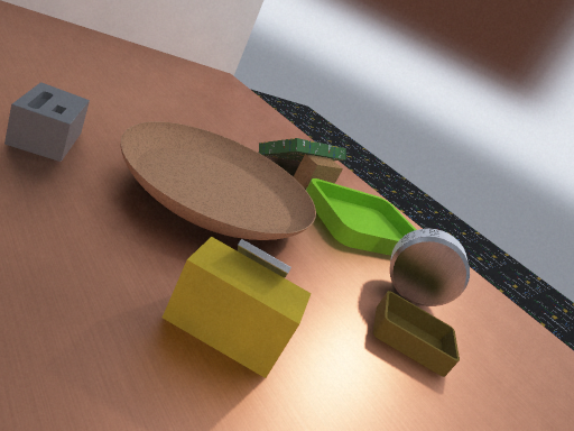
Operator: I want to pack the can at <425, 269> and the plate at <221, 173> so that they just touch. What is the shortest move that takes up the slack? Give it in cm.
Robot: About 9.7 centimeters
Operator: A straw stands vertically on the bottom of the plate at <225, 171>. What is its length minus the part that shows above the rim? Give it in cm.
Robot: About 2.4 centimeters
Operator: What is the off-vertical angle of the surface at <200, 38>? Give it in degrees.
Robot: About 0°
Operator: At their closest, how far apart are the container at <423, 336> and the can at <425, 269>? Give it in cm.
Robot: About 4.3 centimeters
